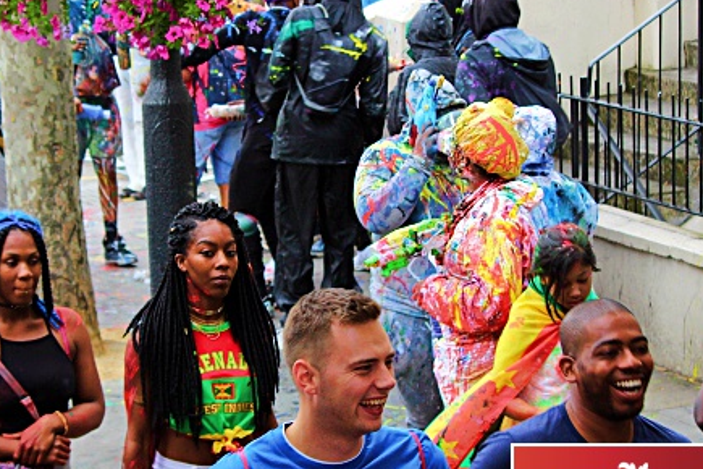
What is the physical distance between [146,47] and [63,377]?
7.03ft

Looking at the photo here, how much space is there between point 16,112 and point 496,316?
14.0ft

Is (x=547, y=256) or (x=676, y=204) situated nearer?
(x=547, y=256)

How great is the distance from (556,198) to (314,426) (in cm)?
286

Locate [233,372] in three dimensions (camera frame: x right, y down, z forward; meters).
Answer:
(-0.39, 0.45, 5.33)

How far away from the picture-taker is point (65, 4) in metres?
8.20

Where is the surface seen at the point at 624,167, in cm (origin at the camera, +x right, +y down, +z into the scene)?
(168, -41, 998)

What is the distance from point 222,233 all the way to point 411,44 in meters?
3.77

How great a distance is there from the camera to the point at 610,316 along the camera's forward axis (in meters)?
4.14

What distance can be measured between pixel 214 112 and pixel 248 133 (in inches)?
45.3

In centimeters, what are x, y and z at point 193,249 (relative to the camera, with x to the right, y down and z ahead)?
(-53, 5, 541)

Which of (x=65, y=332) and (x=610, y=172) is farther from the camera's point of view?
(x=610, y=172)

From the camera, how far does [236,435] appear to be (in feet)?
17.4

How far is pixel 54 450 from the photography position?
545cm

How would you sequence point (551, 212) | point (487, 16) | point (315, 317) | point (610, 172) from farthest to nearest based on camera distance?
point (610, 172)
point (487, 16)
point (551, 212)
point (315, 317)

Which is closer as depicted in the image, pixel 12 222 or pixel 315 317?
pixel 315 317

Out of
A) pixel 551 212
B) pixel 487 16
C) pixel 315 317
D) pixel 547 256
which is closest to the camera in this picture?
pixel 315 317

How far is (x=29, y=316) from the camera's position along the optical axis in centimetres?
565

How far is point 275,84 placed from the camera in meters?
9.30

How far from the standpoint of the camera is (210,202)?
5.75 m

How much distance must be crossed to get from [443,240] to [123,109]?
830cm

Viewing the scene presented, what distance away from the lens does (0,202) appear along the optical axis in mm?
9770

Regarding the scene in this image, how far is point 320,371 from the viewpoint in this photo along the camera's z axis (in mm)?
3813
